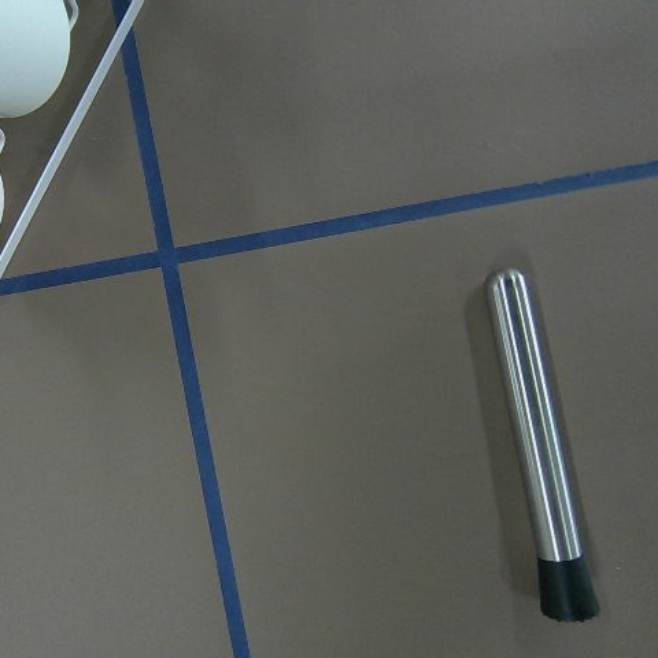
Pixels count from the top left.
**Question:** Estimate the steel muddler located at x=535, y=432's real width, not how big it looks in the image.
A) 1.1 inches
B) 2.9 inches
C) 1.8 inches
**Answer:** A

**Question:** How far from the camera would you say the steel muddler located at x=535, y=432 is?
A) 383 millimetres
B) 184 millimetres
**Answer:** A

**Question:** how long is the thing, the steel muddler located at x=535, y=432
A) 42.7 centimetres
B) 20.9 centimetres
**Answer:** B

